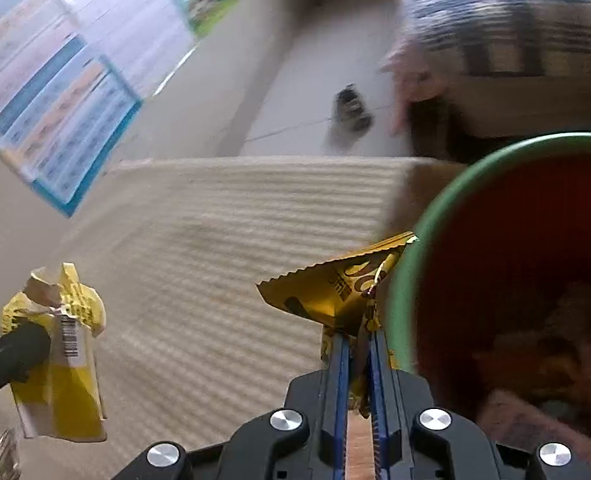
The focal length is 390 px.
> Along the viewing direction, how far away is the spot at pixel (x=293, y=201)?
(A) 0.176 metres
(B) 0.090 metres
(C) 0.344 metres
C
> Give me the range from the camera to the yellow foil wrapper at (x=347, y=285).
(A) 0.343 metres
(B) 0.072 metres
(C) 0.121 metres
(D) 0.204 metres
C
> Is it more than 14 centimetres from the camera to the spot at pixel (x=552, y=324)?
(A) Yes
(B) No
A
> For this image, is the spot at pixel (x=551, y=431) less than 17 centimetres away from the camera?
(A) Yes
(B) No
B
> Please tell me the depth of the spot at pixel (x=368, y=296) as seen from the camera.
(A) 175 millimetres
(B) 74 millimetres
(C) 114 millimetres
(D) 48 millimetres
C
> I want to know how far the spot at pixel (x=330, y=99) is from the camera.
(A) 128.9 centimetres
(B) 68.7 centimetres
A
